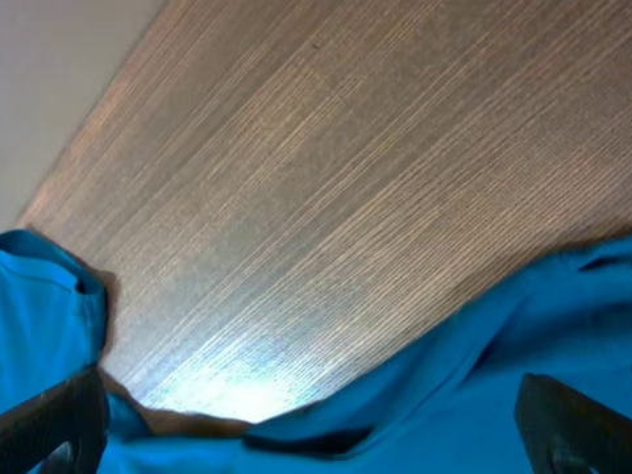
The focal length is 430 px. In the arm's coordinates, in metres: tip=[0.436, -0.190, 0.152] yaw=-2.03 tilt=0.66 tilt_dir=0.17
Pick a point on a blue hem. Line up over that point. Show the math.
Blue hem: pixel (536, 356)
Going straight down, the gripper lands at: (439, 321)
Offset right in the image ≈ 0.050 m
Offset up in the image ≈ -0.015 m
Image right, in the arm's axes = (cos(yaw), sin(yaw)) = (cos(-2.03), sin(-2.03)) = (-0.443, -0.896)
Image up, in the arm's axes = (-sin(yaw), cos(yaw)) = (0.896, -0.443)
Move = offset right × image right + offset up × image up = 0.050 × (-0.443, -0.896) + (-0.015) × (0.896, -0.443) = (-0.036, -0.038) m
New position = tip + move = (0.436, -0.190) + (-0.036, -0.038) = (0.400, -0.228) m
Distance to move = √((-0.036)² + (-0.038)²) = 0.052 m
Lined up before moving (within 0.02 m)? 0.052 ≥ 0.02, so no
